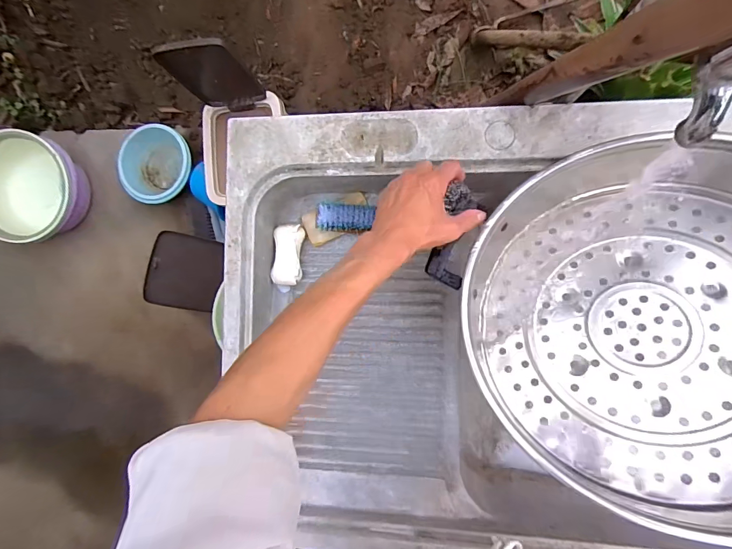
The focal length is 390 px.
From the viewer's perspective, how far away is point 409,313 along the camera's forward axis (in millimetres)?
577

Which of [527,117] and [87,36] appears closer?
[527,117]

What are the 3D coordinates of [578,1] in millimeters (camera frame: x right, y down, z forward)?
(716, -919, 1328)

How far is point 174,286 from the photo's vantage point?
90.9cm

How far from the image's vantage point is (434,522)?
51.1 centimetres

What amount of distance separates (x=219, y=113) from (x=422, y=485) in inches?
39.42

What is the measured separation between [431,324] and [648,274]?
0.869 ft

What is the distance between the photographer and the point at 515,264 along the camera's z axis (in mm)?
500

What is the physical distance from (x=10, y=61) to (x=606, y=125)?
81.05 inches

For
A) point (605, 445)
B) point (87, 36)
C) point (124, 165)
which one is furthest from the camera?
point (87, 36)

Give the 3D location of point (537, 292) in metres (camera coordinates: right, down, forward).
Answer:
(0.211, 0.022, 0.484)

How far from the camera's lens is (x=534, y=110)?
0.487 metres

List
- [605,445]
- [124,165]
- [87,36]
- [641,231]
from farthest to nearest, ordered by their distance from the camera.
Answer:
[87,36], [124,165], [641,231], [605,445]

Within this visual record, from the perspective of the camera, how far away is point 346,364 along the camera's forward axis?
1.875 feet

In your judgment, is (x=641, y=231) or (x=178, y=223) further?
(x=178, y=223)

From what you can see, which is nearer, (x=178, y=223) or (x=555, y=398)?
(x=555, y=398)

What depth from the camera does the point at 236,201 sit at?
0.531 meters

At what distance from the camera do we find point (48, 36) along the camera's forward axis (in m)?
1.554

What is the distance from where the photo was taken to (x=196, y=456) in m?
0.232

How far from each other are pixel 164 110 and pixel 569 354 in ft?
5.168

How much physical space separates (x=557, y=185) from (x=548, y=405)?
0.304 metres

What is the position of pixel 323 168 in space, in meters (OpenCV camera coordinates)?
(-0.057, -0.142, 0.528)

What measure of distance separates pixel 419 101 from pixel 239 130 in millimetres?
1004
